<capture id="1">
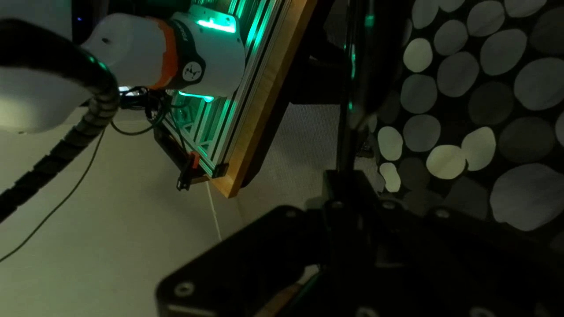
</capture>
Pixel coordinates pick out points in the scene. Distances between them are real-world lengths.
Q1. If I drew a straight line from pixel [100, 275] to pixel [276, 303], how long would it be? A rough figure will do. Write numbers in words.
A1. Sixty-two inches.

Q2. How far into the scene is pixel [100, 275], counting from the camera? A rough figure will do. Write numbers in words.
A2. Fifty-five inches.

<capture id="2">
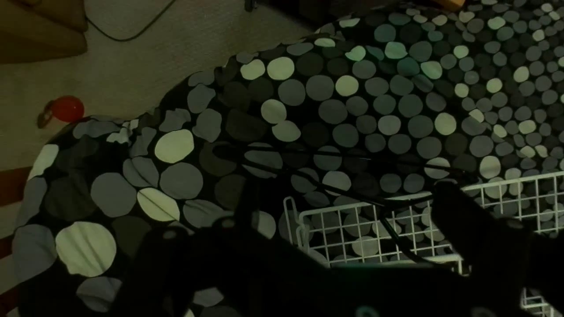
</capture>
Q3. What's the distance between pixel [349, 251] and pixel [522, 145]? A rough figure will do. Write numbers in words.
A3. Fifteen inches.

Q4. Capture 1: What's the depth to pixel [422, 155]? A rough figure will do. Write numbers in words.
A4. Eighteen inches.

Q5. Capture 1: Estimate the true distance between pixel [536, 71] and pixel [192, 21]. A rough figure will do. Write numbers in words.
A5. Twenty-one inches.

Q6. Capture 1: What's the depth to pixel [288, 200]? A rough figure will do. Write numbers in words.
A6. Sixty-five inches.

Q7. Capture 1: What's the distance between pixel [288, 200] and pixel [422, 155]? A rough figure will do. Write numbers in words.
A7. Forty-eight inches.

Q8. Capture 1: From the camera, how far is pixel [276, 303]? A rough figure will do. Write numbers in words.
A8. Four inches.

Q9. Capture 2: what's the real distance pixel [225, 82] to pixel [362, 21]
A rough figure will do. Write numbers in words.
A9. Twelve inches.

